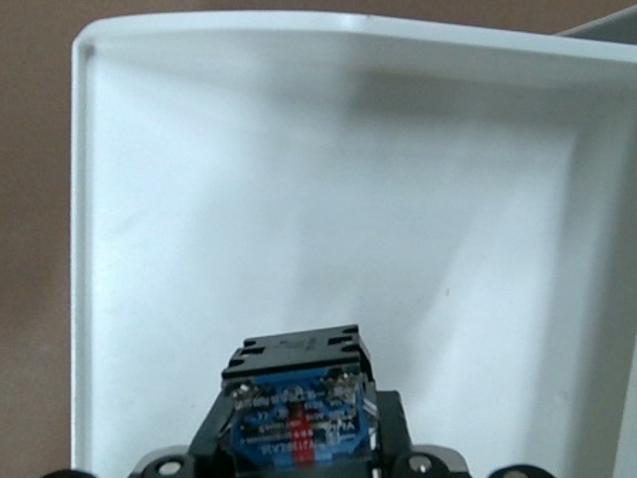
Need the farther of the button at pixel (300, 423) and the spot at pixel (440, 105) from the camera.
The spot at pixel (440, 105)
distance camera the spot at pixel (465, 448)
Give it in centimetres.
About 23.8 cm
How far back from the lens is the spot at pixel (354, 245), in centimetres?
About 21.7 cm
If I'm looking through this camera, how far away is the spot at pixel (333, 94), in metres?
About 0.204 m
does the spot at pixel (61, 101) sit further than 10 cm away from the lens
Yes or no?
Yes
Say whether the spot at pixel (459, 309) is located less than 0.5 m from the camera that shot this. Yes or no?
Yes
